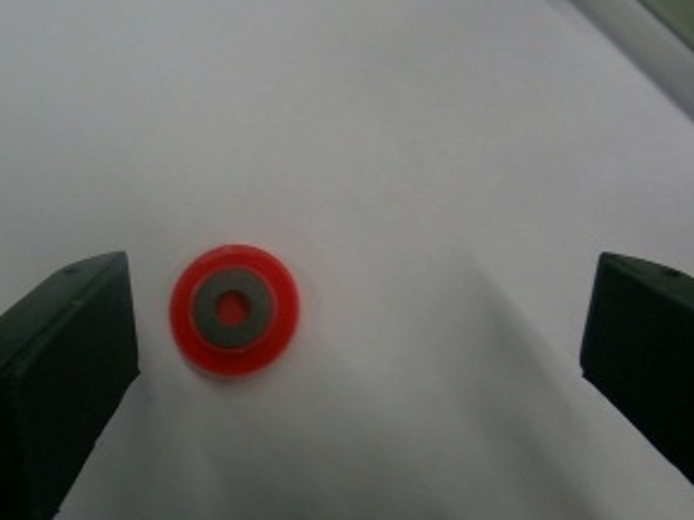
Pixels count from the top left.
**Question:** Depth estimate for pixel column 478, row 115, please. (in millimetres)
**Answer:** around 136 millimeters

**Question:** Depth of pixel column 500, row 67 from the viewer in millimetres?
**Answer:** around 140 millimeters

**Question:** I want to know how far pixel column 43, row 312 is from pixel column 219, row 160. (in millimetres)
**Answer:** around 71 millimeters

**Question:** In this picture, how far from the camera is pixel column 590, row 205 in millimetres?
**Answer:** around 130 millimeters

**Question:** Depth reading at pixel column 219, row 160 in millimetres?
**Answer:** around 131 millimeters

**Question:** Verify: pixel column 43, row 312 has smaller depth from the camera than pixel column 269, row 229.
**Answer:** yes

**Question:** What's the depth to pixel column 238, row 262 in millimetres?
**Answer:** around 116 millimeters

